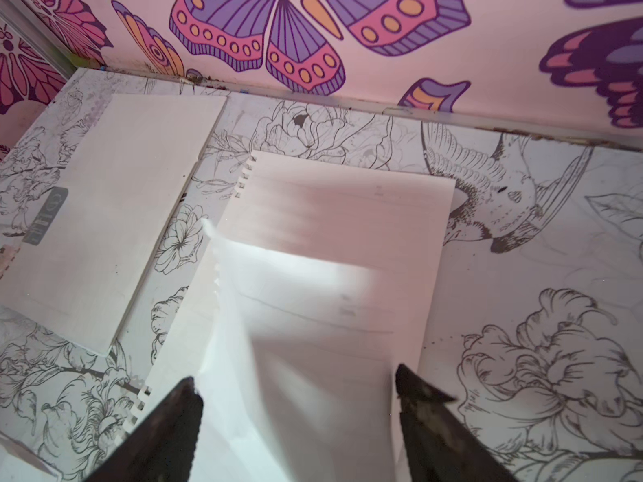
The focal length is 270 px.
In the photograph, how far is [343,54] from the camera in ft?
0.818

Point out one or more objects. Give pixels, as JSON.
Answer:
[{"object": "blurred plain white paper sheet", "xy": [294, 302]}, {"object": "flat off-white ring-bound notebook", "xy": [111, 217]}]

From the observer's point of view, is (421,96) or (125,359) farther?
(421,96)

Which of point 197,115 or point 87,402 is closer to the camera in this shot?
point 87,402

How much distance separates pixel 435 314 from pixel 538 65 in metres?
0.177

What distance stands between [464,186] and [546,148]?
62 millimetres

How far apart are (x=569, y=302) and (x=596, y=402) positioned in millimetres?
48

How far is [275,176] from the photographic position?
0.809ft

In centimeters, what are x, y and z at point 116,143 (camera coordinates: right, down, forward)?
(-24.6, -10.9, 30.6)

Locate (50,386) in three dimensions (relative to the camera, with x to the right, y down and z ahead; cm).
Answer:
(-22.8, 11.5, 21.3)

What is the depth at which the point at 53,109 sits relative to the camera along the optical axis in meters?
0.368

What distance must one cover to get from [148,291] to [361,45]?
0.271 m

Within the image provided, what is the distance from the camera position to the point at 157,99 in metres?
0.324

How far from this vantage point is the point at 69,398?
0.206 m

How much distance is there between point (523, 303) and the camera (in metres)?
0.179

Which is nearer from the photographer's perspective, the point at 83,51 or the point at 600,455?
the point at 600,455

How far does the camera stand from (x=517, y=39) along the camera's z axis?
0.643 feet

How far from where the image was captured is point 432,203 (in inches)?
8.32
